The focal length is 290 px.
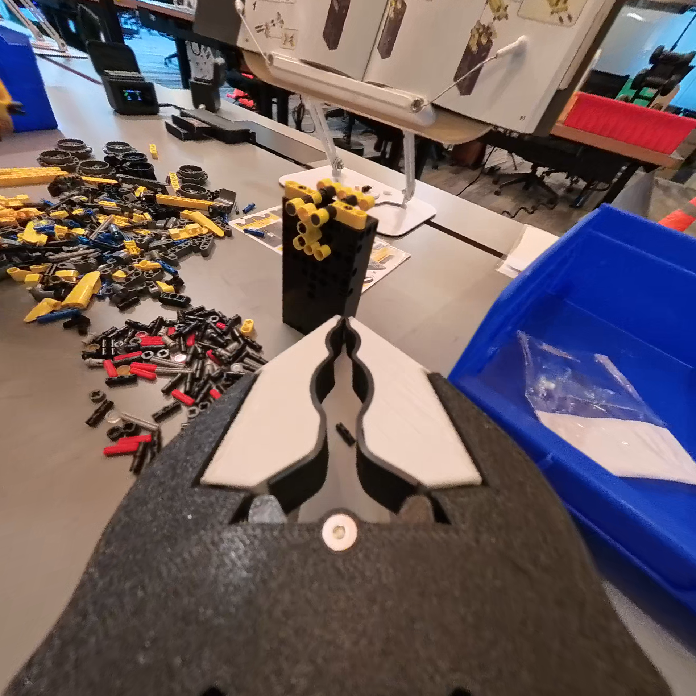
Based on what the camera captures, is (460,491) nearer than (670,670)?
Yes

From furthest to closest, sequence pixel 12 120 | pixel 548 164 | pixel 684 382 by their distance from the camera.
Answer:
pixel 548 164 → pixel 12 120 → pixel 684 382

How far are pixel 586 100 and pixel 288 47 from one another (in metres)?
1.430

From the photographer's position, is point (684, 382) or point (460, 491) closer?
point (460, 491)

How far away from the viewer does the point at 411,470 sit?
67 mm

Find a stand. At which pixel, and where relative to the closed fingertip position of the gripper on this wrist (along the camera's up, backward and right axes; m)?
(347, 88), offset (0.255, -0.151, -0.001)

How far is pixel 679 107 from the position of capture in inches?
159.13

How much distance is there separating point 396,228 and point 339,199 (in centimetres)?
25.1

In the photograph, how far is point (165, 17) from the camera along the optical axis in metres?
2.141

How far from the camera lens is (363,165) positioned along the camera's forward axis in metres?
0.589

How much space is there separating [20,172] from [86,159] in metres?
0.093

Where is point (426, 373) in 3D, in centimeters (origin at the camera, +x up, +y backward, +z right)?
(-0.8, -9.7, 2.6)

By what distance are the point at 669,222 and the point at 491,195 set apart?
141.3cm

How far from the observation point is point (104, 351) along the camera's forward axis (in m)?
0.197

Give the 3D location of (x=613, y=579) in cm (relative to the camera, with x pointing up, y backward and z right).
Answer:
(-12.7, -16.1, 14.7)

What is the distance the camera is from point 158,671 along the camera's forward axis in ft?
0.125

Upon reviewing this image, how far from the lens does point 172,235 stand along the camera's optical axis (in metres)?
0.294

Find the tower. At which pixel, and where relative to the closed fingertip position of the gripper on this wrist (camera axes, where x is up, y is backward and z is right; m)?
[324, 271], offset (0.037, -0.042, -0.016)

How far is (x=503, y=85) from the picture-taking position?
0.858 ft
